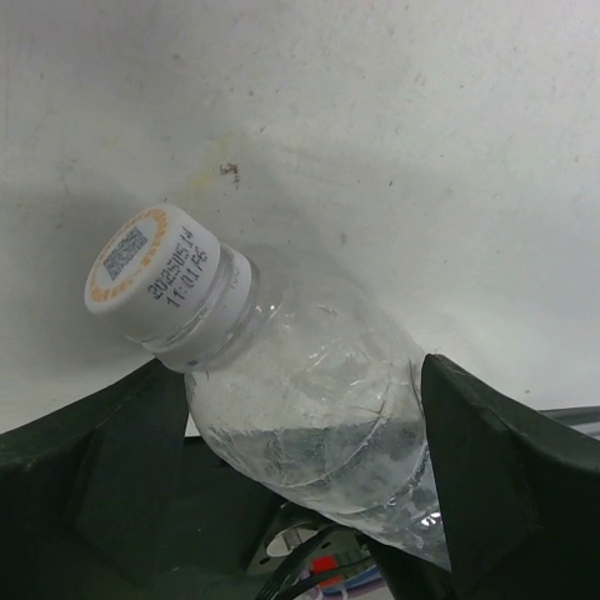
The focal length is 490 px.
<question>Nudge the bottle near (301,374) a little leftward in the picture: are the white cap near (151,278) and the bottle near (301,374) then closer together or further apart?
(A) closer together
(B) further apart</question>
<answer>A</answer>
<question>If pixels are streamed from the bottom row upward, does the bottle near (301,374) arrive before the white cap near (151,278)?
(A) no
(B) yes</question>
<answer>B</answer>
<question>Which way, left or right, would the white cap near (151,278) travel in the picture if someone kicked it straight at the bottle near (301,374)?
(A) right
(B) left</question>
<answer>A</answer>
